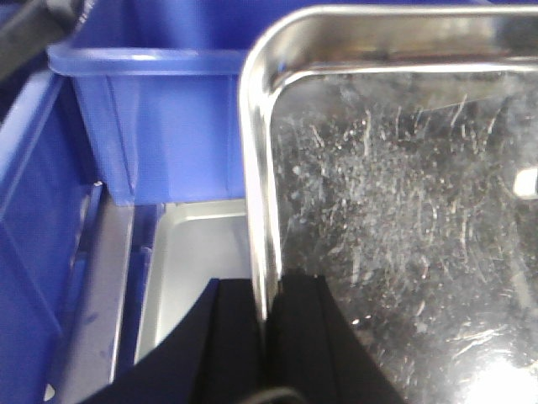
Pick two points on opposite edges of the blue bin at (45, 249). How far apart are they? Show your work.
Actual size ≈ 23.1 cm
Edge pixels: (45, 71), (45, 375)
Apparent size = 375 - 71 = 304 px
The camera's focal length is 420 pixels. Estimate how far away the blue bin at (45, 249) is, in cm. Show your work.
Distance = focal length * actual size / apparent size = 420 * 23.1 / 304 = 31.9 cm
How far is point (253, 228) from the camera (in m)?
0.139
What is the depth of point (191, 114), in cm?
35.9
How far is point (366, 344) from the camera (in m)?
0.161
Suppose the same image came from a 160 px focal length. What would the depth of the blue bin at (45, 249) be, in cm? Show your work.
Distance = focal length * actual size / apparent size = 160 * 23.1 / 304 = 12.2 cm
